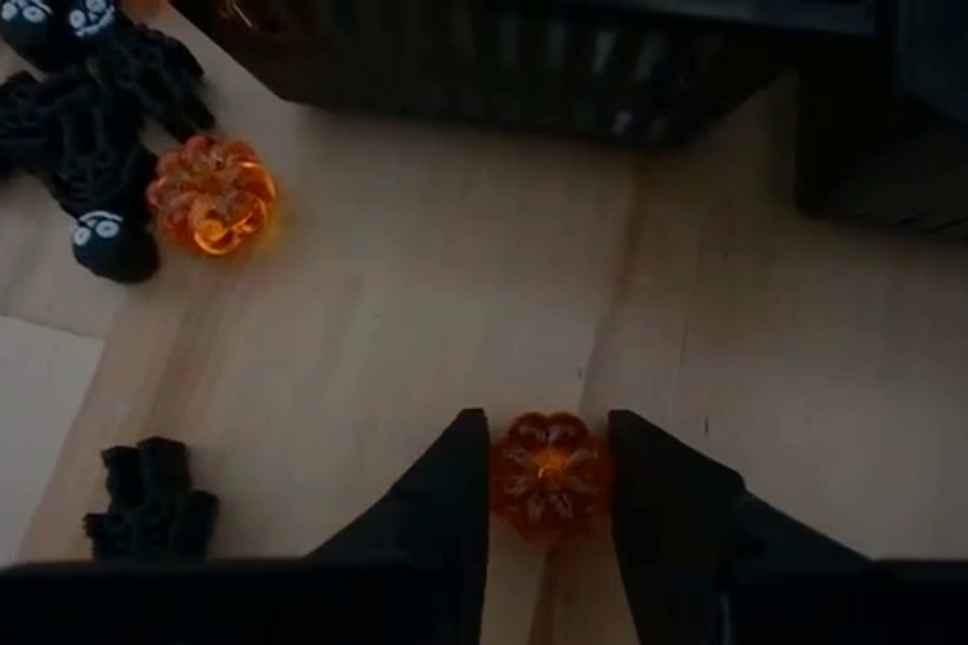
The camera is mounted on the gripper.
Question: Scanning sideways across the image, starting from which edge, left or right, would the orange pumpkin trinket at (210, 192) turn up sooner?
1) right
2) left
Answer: 2) left

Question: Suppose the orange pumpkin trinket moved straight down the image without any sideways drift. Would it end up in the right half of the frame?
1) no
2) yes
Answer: 1) no

